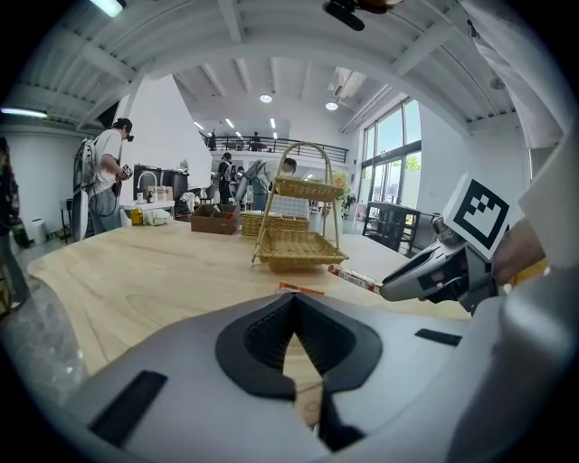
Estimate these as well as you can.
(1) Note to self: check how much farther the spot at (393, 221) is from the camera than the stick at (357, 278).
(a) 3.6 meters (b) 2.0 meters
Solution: b
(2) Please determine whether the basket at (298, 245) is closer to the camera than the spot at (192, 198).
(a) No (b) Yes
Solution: b
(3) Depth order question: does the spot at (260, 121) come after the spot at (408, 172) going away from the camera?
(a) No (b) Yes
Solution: b
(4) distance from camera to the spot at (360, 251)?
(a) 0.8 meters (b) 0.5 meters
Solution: b
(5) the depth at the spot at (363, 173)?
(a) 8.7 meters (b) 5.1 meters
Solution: b
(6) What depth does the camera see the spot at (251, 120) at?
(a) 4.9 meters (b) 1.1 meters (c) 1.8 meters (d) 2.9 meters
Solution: a
